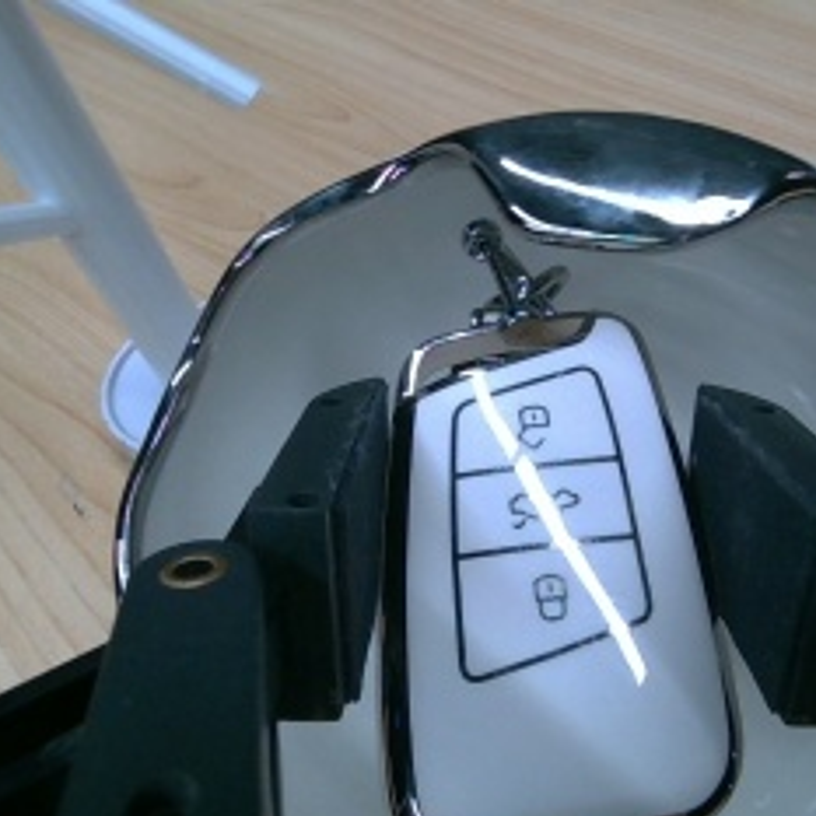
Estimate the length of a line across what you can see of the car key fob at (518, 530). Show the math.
Real size ~ 3.7 cm
Edges: (390, 535), (687, 524)
Apparent size = sqrt((687 - 390)**2 + (535 - 524)**2) = 297 px
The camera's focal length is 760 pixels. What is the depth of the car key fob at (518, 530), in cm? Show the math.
Distance = focal length * real size / apparent size = 760 * 3.7 / 297 = 9.5 cm
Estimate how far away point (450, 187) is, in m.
0.120
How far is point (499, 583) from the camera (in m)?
0.092
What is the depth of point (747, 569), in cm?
8.6
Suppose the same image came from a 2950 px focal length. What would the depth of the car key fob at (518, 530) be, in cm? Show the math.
Distance = focal length * real size / apparent size = 2950 * 3.7 / 297 = 36.8 cm
